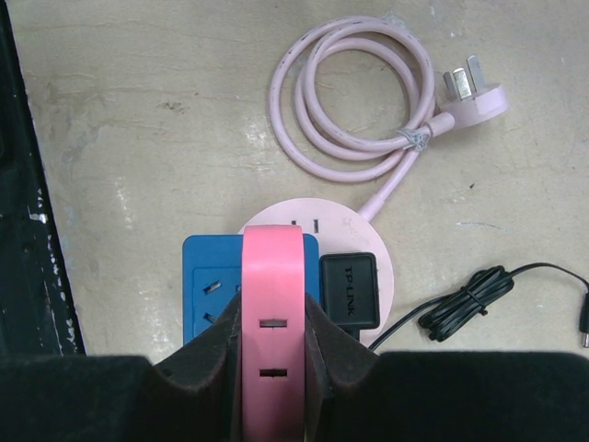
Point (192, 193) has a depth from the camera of 25.8 centimetres.
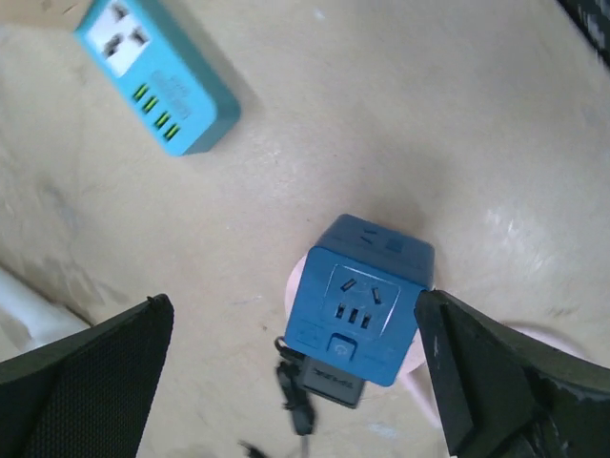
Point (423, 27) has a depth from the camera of 22.5 centimetres.
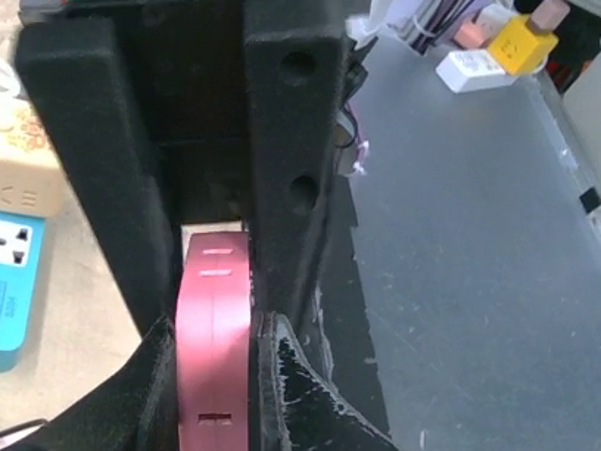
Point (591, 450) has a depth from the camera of 60.6 centimetres.
